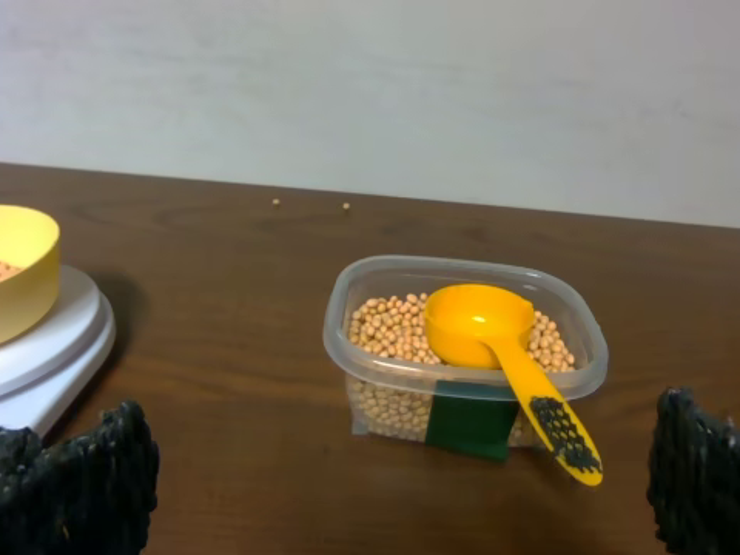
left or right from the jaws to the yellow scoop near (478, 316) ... right
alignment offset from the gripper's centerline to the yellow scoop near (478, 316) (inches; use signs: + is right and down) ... 2.0, 3.2
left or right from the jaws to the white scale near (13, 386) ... left
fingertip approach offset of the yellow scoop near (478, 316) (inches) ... 7.9
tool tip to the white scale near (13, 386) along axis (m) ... 0.149
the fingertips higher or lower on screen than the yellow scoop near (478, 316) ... lower
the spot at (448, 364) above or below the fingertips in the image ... above
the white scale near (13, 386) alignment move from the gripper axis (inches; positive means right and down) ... -8.3, 3.9
